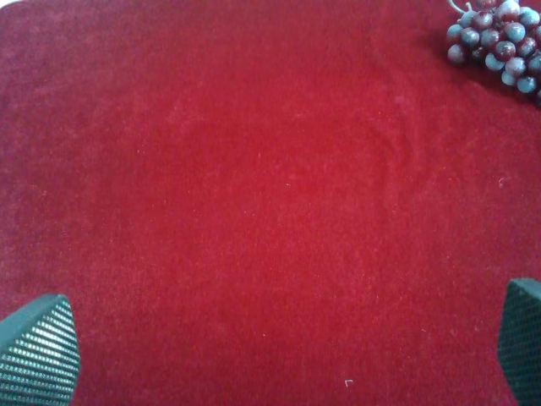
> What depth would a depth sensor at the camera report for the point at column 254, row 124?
approximately 19.1 in
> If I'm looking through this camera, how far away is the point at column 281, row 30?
approximately 22.0 in
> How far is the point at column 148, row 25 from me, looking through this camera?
approximately 22.5 in
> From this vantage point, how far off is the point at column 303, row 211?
approximately 16.9 in
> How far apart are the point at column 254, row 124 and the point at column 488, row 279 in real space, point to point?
approximately 9.5 in
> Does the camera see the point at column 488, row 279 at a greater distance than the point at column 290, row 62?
no
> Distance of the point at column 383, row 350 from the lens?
approximately 14.2 in
